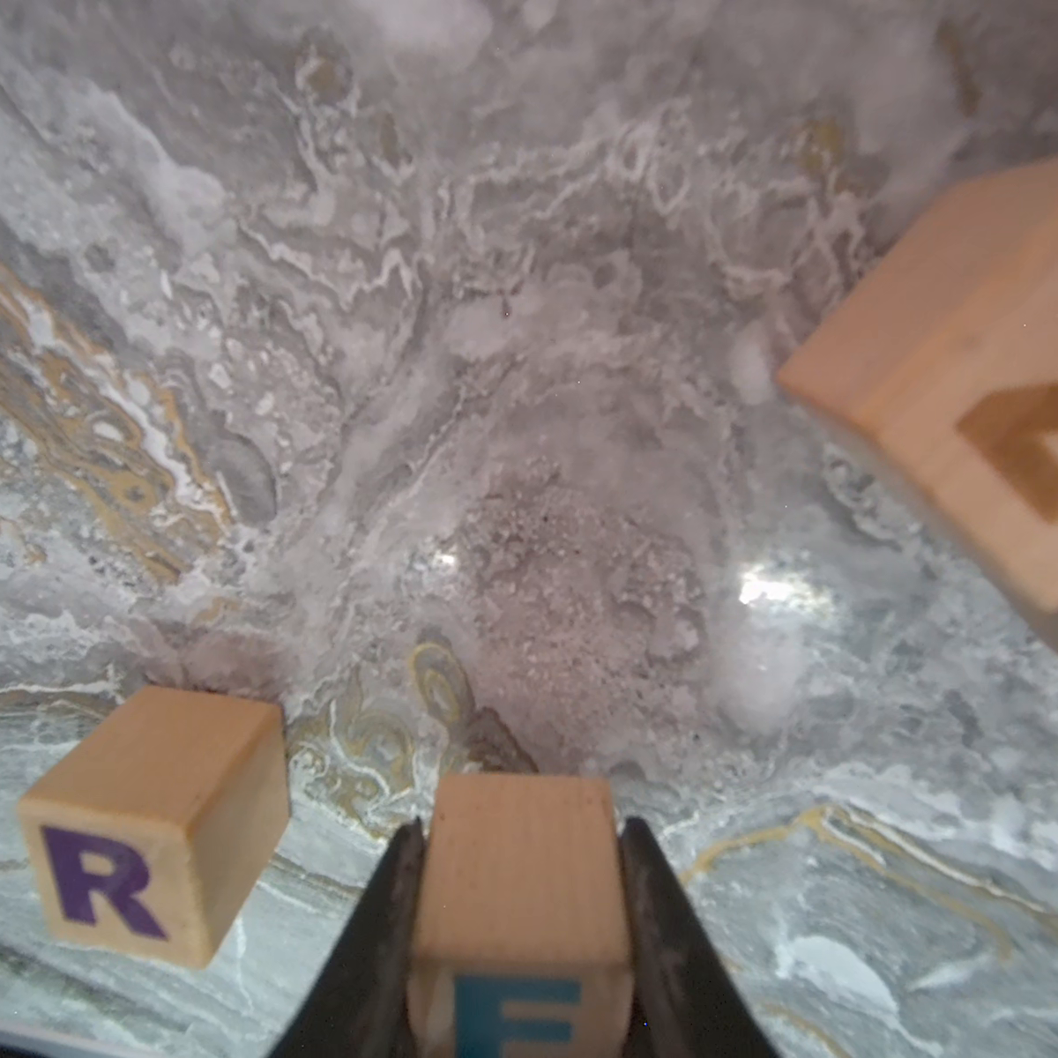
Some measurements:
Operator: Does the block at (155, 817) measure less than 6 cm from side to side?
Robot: yep
